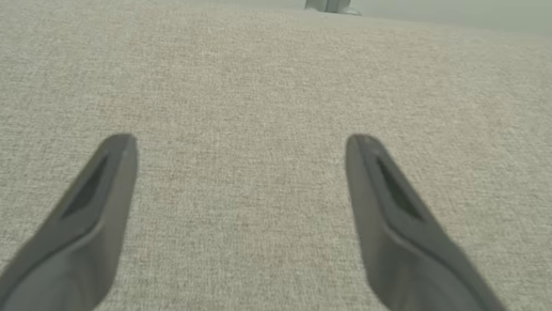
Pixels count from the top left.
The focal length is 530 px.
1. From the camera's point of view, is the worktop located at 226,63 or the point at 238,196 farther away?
worktop located at 226,63
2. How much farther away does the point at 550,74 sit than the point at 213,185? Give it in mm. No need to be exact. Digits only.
156
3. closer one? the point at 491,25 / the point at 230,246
point at 230,246
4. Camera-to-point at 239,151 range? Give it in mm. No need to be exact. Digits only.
265
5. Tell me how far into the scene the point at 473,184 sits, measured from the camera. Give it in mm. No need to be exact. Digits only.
274
